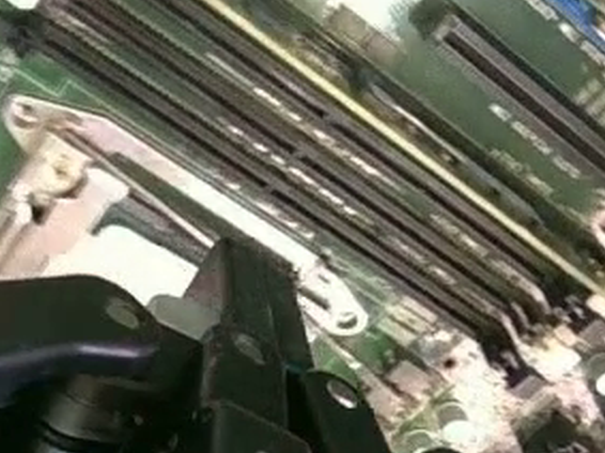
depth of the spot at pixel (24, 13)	6.5 inches
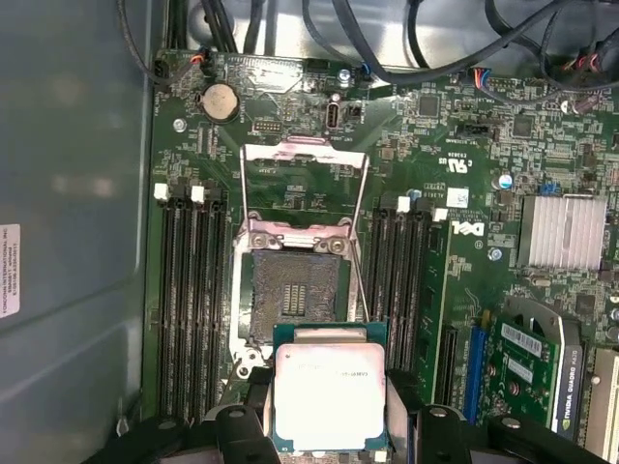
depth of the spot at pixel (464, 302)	9.3 inches
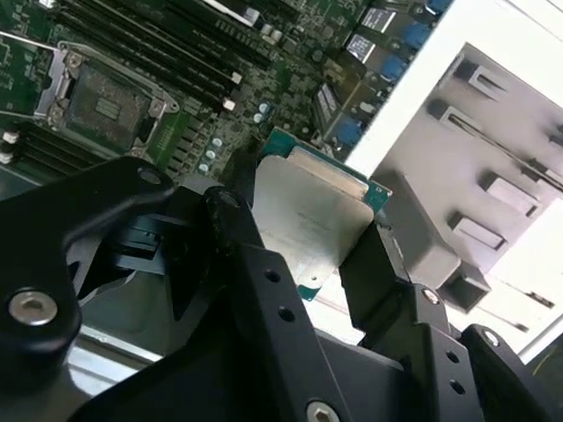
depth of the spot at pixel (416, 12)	9.2 inches
